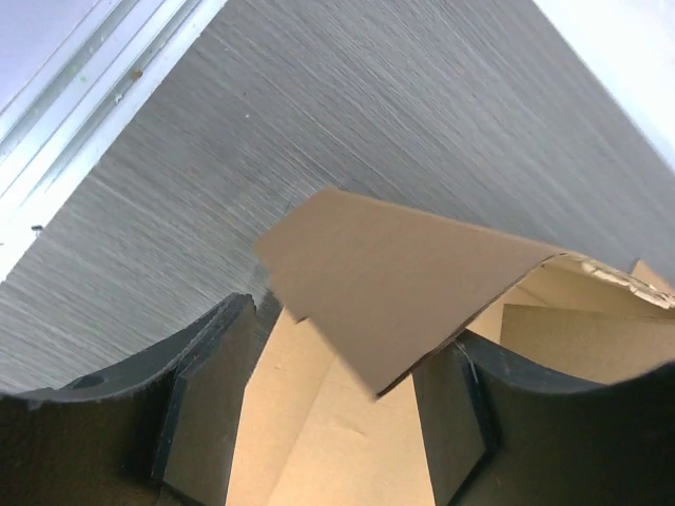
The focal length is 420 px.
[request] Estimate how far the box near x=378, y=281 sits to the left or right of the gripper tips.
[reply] Right: 1.7 centimetres.
